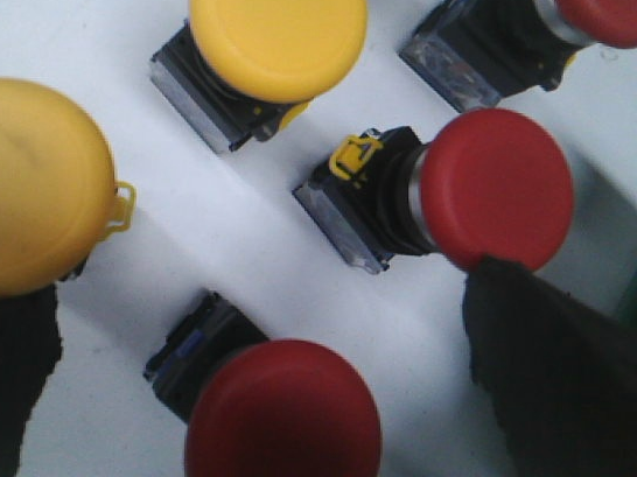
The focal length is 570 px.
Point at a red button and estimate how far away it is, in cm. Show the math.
Pixel: (285, 412)
Edge pixels: (195, 408), (376, 408)
Apparent size = 376 - 195 = 181 px
Physical size ≈ 3.5 cm
Distance = focal length × physical size / apparent size = 570 × 3.5 / 181 = 11.0 cm
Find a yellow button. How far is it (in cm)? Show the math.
Pixel: (278, 13)
Edge pixels: (190, 11), (365, 11)
Apparent size = 365 - 190 = 175 px
Physical size ≈ 3.7 cm
Distance = focal length × physical size / apparent size = 570 × 3.7 / 175 = 12.1 cm
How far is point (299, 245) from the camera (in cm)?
19.0
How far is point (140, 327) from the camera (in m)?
0.174
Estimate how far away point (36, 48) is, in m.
0.175
